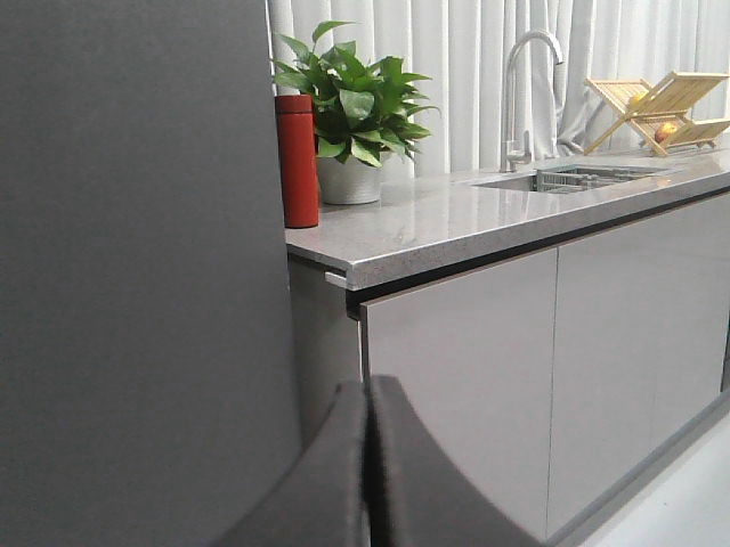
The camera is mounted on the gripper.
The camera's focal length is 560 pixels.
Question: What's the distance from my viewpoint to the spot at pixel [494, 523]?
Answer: 67 millimeters

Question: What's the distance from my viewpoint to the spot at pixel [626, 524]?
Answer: 1599 millimeters

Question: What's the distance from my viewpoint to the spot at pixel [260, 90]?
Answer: 676 millimeters

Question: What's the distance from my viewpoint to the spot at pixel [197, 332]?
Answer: 675 millimeters

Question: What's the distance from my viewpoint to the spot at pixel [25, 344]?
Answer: 548 millimeters

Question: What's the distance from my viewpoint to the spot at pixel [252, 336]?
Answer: 733 millimeters

